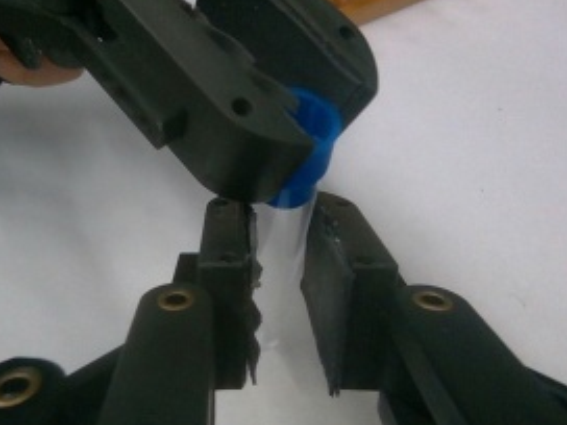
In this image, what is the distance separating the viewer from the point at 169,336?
2.44 inches

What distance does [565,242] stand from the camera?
0.23 metres

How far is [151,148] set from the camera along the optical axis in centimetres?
26.3

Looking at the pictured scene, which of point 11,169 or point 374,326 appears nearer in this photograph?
point 374,326

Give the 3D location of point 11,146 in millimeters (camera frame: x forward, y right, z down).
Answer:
(263, -170, -41)

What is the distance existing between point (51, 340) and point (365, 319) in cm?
17.5

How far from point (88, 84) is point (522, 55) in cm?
28.6

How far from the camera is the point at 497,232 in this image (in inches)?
9.27

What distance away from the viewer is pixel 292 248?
10.2 centimetres

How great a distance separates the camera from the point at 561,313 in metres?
0.21

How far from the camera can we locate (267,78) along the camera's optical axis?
0.322ft

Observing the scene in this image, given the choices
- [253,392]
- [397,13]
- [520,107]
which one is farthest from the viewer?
[397,13]

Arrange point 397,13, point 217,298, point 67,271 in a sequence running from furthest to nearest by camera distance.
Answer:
1. point 397,13
2. point 67,271
3. point 217,298

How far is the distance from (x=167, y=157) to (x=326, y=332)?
19.5cm

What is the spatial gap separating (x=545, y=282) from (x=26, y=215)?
0.863ft

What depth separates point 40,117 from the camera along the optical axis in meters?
0.28

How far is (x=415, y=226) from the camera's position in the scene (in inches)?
9.32

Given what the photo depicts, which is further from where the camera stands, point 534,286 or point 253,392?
point 534,286

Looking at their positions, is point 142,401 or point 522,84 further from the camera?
point 522,84

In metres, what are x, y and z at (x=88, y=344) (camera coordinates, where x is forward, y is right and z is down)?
(0.199, -0.089, 0.061)

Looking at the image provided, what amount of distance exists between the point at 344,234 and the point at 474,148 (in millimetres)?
205

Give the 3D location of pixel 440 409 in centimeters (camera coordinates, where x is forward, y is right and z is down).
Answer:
(5.7, 1.9, 2.4)

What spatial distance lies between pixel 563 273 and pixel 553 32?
18.6 centimetres
